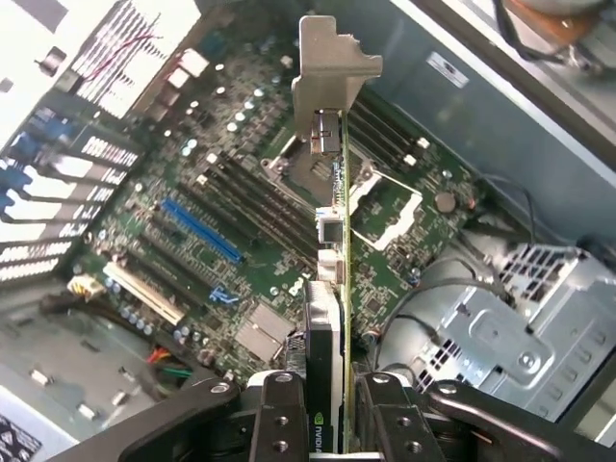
How distant is the drive cage at (510, 326) from the motherboard at (231, 192)? A rough figure will do. Reply in plain English.
Just about 27 cm.
How far would I have to move to get from pixel (311, 162) to pixel (484, 90) in a straight line? A rough figure will do. Reply in plain English.
My estimate is 17 cm.
For this photo, is the motherboard at (231, 192) or the drive cage at (510, 326) closer to the camera? Reply in plain English.
I'd say the drive cage.
How far from the camera would you say pixel (311, 162) is? A rough figure will do. Reply in plain English.
Roughly 37 cm from the viewpoint.
From where this photo was taken, how far away is pixel (181, 138)? A rough figure will do. Reply in plain English.
Close to 36 cm.
In this picture, how far from the camera is pixel (484, 90)? A rough figure will do. Reply in plain English.
It's about 24 cm away.
